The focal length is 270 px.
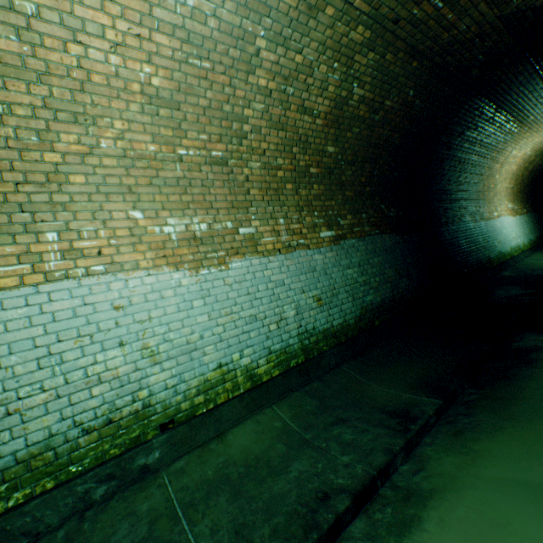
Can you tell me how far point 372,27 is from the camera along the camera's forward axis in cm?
372

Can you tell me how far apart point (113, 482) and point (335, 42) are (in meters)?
5.53

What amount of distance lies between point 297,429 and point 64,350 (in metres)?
2.36

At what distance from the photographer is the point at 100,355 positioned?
2549 millimetres

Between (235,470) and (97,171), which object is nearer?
(235,470)

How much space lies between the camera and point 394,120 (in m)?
5.45

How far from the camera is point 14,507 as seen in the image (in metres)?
2.00

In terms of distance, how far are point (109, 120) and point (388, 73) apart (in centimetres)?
438

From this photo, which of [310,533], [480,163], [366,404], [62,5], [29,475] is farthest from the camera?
[480,163]

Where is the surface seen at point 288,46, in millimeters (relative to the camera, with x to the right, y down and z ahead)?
(208, -2833, 3414)

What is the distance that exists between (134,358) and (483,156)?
11560mm

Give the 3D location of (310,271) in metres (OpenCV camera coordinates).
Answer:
(0.62, -0.01, 4.34)

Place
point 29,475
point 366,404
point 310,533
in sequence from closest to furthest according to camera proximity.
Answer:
point 310,533
point 29,475
point 366,404

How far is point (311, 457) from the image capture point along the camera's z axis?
247 centimetres

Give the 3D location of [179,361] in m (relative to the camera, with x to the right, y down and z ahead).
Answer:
(-0.99, 0.96, 2.92)

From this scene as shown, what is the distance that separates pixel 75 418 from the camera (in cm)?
234

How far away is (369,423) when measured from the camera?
9.17 ft

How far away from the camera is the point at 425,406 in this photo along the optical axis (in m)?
2.85

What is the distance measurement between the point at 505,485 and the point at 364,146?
5.22m

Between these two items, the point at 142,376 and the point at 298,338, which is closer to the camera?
the point at 142,376

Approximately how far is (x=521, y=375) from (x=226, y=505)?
3.48 meters

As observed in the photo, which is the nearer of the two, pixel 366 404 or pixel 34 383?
pixel 34 383

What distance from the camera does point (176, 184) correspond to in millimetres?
3285
